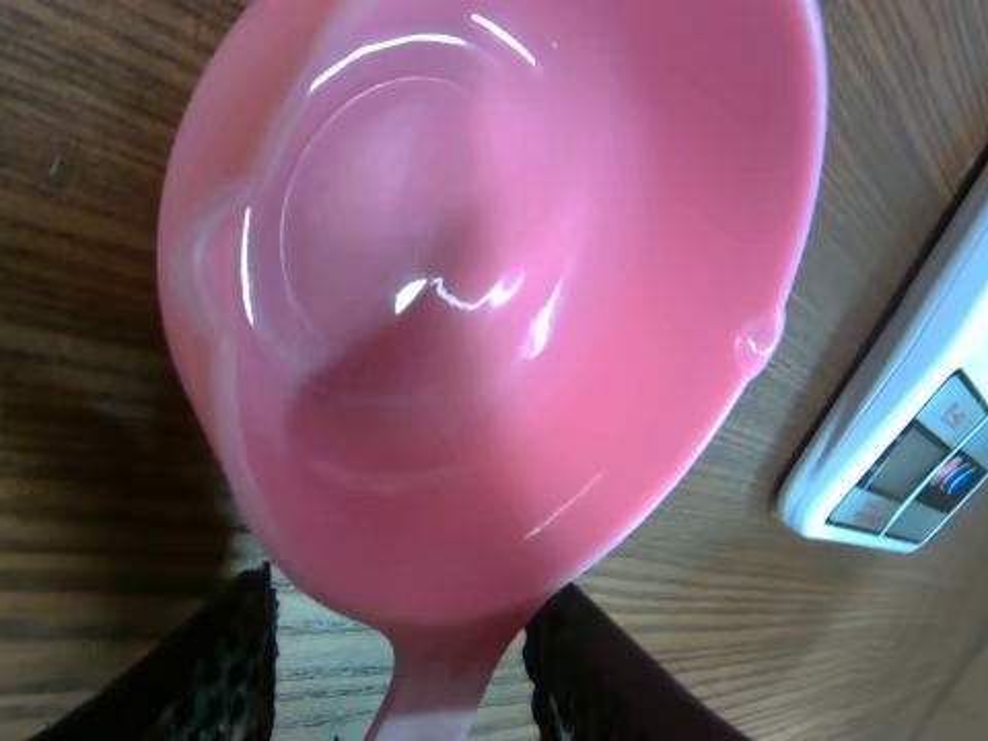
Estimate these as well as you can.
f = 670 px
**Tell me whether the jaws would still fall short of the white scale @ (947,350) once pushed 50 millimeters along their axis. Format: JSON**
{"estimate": true}

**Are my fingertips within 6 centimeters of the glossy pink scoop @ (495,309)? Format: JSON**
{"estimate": true}

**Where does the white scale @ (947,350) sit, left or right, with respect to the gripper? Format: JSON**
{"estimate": "right"}

